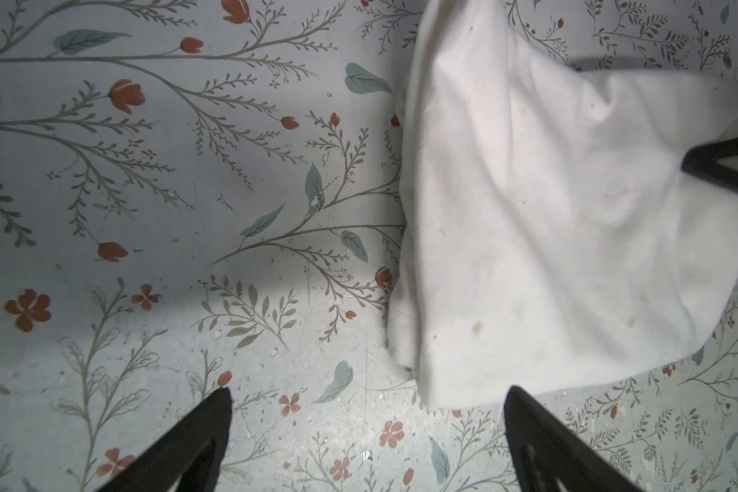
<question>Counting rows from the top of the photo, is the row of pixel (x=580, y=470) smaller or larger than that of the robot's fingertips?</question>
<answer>The row number is larger for pixel (x=580, y=470).</answer>
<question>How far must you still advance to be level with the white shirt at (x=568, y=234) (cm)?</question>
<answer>12.4 centimetres in the pointing direction.</answer>
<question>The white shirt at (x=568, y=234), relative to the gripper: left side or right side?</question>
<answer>The white shirt at (x=568, y=234)? right.</answer>
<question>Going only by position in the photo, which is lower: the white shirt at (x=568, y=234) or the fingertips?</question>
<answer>In the photo, the fingertips appear lower than the white shirt at (x=568, y=234).</answer>
